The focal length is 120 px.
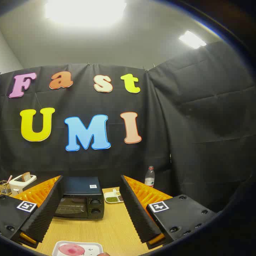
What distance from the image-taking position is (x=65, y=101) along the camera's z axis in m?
0.86

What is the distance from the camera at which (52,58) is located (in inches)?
60.35

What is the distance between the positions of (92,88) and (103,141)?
1.871 ft

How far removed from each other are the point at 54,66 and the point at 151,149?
1.40m

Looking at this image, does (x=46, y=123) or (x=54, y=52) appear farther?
(x=54, y=52)

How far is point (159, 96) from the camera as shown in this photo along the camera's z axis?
3.817ft

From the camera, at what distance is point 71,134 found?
31.72 inches

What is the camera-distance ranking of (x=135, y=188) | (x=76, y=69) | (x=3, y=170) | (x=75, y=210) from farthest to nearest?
(x=76, y=69) → (x=3, y=170) → (x=75, y=210) → (x=135, y=188)

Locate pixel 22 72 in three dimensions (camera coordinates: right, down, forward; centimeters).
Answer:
(-109.3, -76.8, 74.7)

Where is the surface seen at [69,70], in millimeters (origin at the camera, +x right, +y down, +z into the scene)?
(-559, -720, 978)

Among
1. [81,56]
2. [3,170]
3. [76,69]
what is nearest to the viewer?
[3,170]

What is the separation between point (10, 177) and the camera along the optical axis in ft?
1.28

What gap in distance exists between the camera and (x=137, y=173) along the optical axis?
3.079ft

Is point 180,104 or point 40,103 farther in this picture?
point 180,104

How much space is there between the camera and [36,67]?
2.722 feet

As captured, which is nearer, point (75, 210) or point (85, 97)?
point (75, 210)

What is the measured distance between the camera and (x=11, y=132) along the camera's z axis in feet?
1.93

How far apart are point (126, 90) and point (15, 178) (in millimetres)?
1246

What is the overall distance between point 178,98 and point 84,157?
1.00m

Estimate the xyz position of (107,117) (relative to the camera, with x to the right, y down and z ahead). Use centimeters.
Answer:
(-17.0, -9.7, 95.1)

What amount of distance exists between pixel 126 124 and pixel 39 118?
73.6 centimetres

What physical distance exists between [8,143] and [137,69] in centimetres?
164.1

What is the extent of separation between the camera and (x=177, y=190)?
0.75 m
